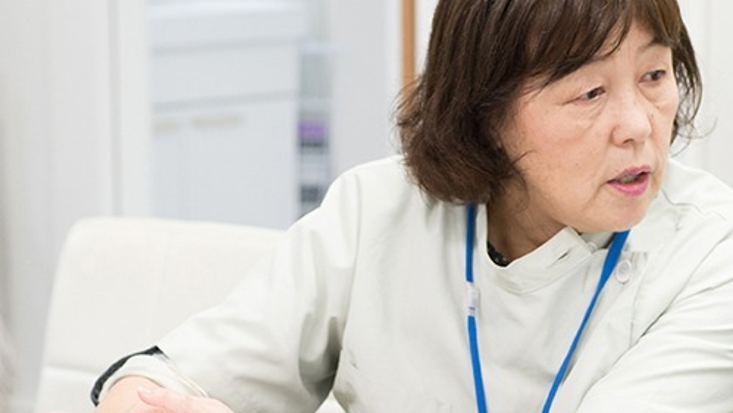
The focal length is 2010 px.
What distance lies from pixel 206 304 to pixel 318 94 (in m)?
3.09

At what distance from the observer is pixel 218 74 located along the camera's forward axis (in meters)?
4.87

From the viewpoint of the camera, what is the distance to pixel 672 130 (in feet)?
6.30

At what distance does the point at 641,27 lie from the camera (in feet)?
6.10

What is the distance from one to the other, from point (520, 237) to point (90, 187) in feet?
7.47

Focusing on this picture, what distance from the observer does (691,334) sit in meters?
1.80

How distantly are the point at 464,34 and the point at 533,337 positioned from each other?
30 centimetres

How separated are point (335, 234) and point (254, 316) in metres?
0.12

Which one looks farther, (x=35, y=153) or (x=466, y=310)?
(x=35, y=153)

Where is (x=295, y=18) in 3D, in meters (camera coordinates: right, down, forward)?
(-0.18, -0.47, 5.07)

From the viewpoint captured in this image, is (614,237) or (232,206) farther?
(232,206)

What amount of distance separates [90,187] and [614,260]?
2.39 meters

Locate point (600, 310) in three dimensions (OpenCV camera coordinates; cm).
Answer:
(22, 10, 190)

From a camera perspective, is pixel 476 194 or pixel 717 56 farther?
pixel 717 56

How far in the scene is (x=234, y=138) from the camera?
16.2ft

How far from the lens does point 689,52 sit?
1960mm

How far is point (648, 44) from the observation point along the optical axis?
6.15ft

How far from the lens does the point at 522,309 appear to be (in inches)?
76.1

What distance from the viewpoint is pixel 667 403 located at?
175 centimetres

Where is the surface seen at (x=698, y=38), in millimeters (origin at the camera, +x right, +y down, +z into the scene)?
(537, -271, 3285)

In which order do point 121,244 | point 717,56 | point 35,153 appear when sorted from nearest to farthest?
point 121,244, point 717,56, point 35,153

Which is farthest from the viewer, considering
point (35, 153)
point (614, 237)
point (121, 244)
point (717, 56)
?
point (35, 153)

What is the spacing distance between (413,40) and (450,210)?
1.69 m
